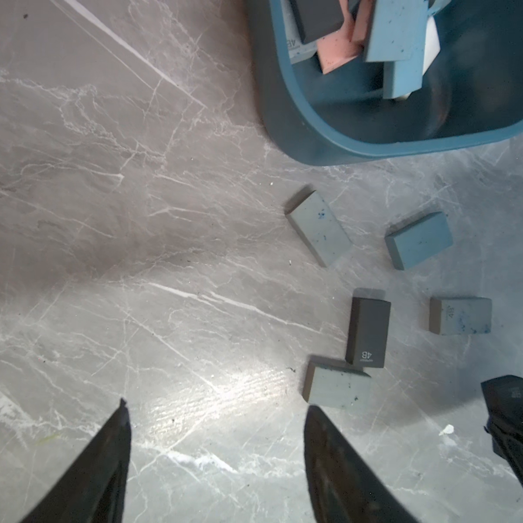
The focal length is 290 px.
Distance from the fingertips to the grey eraser at (457,314): 21.3 centimeters.
